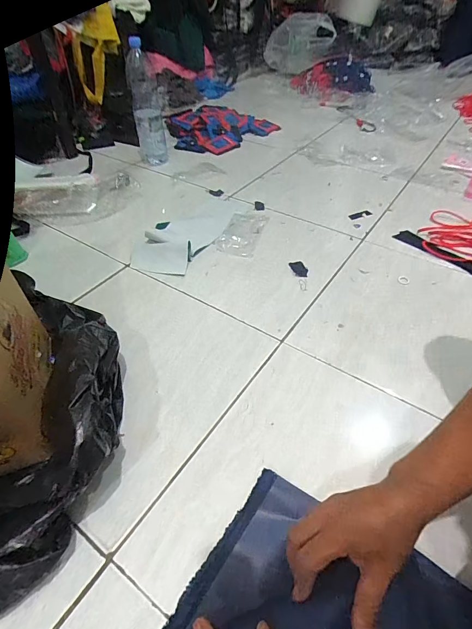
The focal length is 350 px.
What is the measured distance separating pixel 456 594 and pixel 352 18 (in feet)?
7.634

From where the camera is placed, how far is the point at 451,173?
3.630 ft

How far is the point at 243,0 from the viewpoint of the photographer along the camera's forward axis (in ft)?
5.065

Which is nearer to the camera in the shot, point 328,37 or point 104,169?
point 104,169

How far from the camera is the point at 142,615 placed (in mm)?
372

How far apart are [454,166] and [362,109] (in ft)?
1.786

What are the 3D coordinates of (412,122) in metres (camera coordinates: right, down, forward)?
(0.712, -0.774, 1.428)

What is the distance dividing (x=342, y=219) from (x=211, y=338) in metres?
0.519

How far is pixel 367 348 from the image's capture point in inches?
24.73

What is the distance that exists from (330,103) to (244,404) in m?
1.537

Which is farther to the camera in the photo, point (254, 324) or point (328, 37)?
point (328, 37)

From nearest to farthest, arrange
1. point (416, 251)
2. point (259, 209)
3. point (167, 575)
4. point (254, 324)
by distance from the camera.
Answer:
point (167, 575) < point (254, 324) < point (416, 251) < point (259, 209)

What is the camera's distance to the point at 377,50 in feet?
6.279

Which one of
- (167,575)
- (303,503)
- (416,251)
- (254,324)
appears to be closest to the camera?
(167,575)

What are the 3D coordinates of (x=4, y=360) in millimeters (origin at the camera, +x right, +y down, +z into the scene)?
(-268, 53, 408)

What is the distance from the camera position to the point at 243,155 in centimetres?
125.2

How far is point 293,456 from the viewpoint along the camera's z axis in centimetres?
48.6

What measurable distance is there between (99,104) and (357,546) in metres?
1.494

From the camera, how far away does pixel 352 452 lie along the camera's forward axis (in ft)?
1.606

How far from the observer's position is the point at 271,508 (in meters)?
0.431

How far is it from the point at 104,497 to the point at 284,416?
0.266 metres

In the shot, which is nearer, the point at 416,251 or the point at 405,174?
the point at 416,251

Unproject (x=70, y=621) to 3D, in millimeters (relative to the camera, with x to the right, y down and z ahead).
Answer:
(-173, 320, 369)
